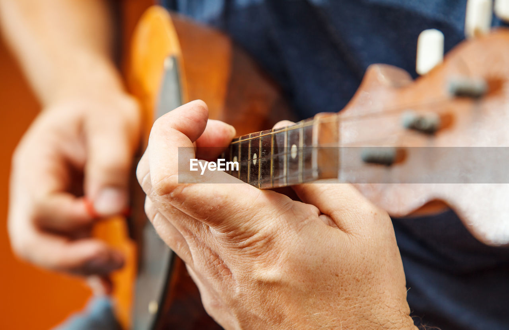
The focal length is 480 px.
The distance of pixel (60, 211) from the tuning peg near (429, 50) is about 24.1 centimetres.
The distance of pixel (284, 243) from pixel (356, 18) is about 20.1 centimetres.
Relative to the camera, the tuning peg near (429, 50) sits at a depth of 21.4 centimetres.
From the lens, pixel (365, 45) is about 30.2 centimetres away.
Compared with pixel (284, 243), pixel (356, 18) is farther from the lens by 15.5 centimetres.
Measured from the camera, pixel (60, 211) is 31.1 centimetres away.
